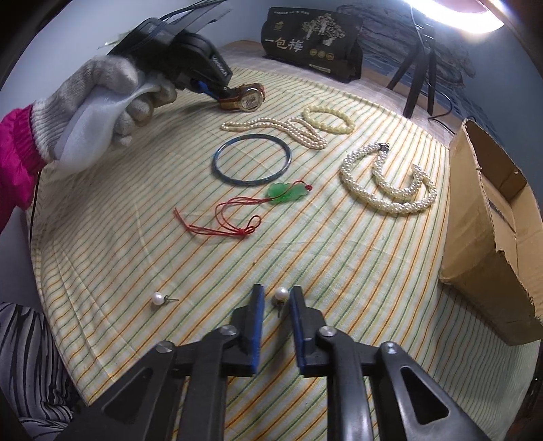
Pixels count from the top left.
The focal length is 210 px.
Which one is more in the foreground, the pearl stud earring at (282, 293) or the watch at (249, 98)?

The pearl stud earring.

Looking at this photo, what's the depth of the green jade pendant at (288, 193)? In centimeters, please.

Approx. 16 cm.

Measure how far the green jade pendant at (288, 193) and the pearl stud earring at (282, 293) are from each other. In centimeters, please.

Approx. 8 cm.

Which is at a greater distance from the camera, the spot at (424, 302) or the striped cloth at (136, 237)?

The striped cloth at (136, 237).

